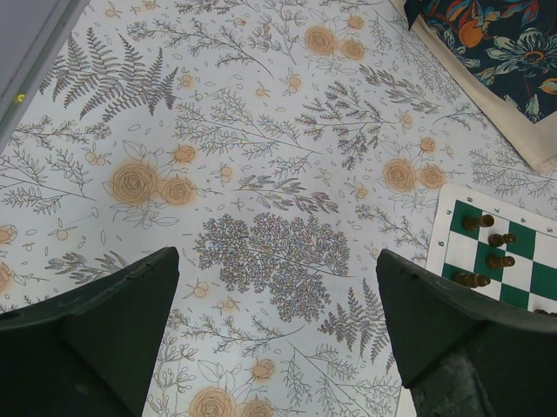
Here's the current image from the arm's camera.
Operator: Which way should the board at pixel [526, 286] be pushed to move it toward the middle of the photo, right or left?
Robot: left
Operator: Should the camera pan right to bring the board at pixel [526, 286] to the centre of the shot?
Robot: yes
